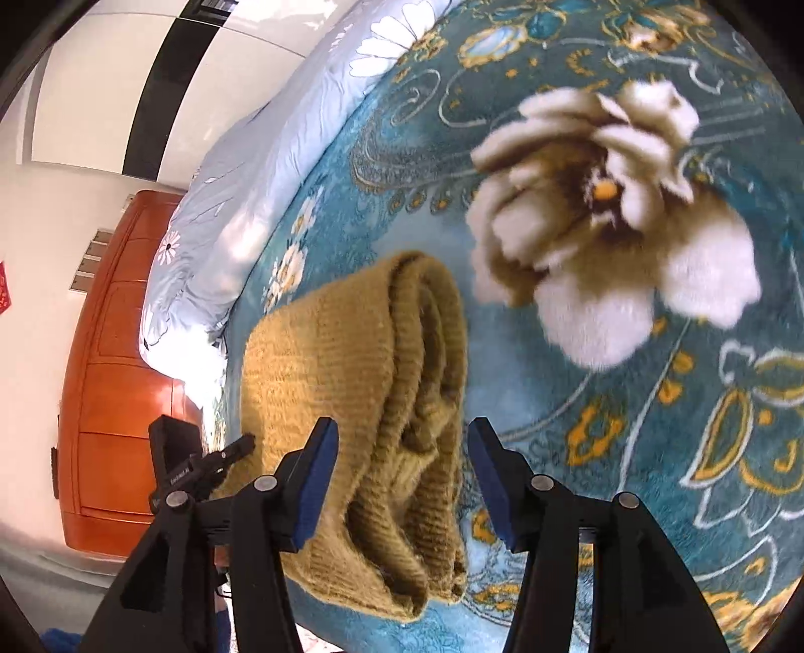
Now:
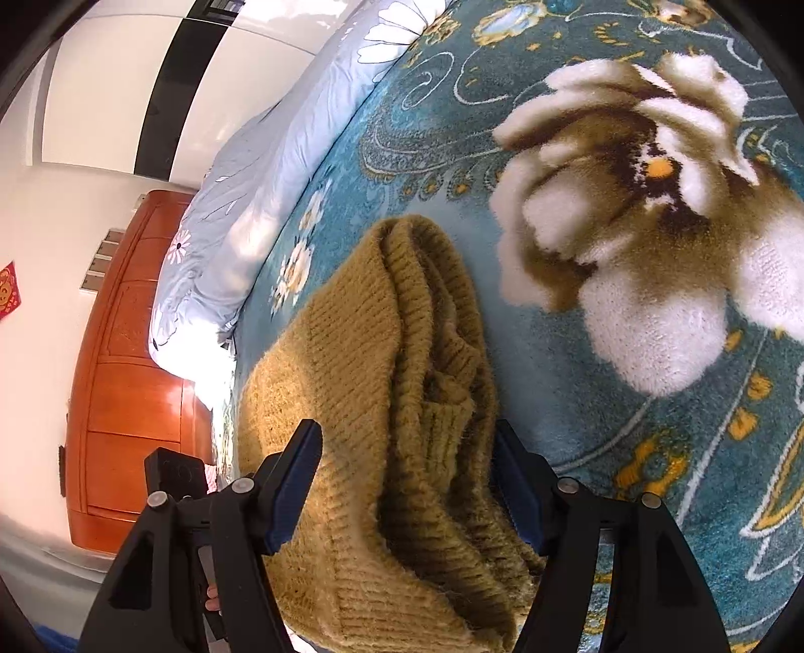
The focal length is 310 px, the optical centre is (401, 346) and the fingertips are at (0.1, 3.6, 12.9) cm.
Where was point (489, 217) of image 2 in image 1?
[465, 230]
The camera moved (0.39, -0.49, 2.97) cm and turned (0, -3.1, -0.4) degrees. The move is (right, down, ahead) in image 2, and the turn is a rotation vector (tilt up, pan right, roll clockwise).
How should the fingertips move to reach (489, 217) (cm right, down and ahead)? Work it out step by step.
In image 1: (465, 230)
Lens distortion: too large to triangulate
Estimated depth ~ 13.2 cm
Right of the camera ~ 4.1 cm
Down from the camera ~ -6.1 cm
From the fingertips = (right, down, depth) - fingertips = (4.1, -6.1, 13.2) - (0.1, 3.6, 12.9) = (4.0, -9.7, 0.3) cm
Between the fingers? no
